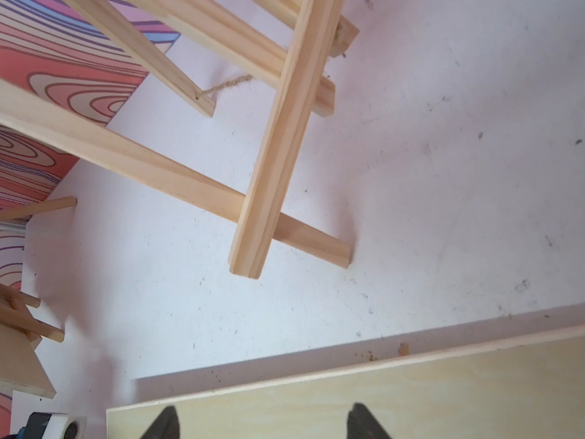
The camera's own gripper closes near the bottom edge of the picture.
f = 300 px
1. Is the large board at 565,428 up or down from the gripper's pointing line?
down
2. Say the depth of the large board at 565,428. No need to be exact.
~127 mm
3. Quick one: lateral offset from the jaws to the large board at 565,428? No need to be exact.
126 mm to the right
